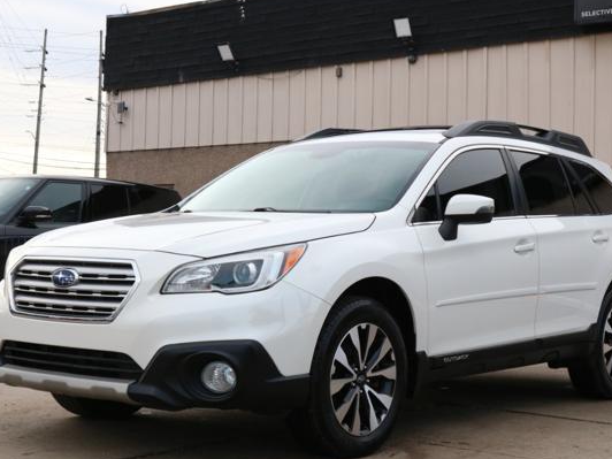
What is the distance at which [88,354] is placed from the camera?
4801 millimetres

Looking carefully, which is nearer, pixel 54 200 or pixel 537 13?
pixel 54 200

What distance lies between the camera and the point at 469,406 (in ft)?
22.1

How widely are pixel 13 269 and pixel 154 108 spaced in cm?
1542

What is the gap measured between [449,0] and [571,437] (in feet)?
36.8

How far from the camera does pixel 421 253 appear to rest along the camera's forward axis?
5.46 meters

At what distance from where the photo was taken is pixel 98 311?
477 cm

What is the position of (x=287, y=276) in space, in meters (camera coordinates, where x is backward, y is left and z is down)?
(-4.74, 0.09, 0.22)

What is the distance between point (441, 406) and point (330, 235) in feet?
7.16

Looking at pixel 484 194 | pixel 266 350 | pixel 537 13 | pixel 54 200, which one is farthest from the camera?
pixel 537 13

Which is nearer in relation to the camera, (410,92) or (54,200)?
(54,200)

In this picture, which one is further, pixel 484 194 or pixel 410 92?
pixel 410 92

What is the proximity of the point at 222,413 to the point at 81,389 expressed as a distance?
169 centimetres

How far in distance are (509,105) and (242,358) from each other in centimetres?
1139

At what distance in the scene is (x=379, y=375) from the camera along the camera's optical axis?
518 cm

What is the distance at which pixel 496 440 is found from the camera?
5.64 metres

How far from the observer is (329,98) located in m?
17.4

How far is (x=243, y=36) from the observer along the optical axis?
1873 cm

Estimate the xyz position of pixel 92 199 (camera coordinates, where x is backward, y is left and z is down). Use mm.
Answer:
(-11932, 2500, -350)

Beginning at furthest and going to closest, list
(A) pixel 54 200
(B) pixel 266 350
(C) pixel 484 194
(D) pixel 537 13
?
(D) pixel 537 13 > (A) pixel 54 200 > (C) pixel 484 194 > (B) pixel 266 350

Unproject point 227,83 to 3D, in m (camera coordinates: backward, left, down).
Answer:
(-19.08, 1.48, -2.74)

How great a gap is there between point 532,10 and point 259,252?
37.0ft

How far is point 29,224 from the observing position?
1121 cm
